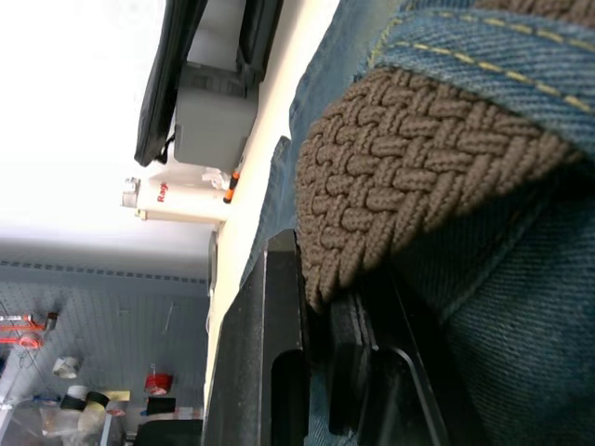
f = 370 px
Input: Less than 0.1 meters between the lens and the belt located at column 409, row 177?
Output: yes
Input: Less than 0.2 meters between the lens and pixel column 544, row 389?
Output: yes
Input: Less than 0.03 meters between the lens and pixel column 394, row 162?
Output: no
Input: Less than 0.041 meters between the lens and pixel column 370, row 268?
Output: no
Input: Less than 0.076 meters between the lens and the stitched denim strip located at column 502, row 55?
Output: yes
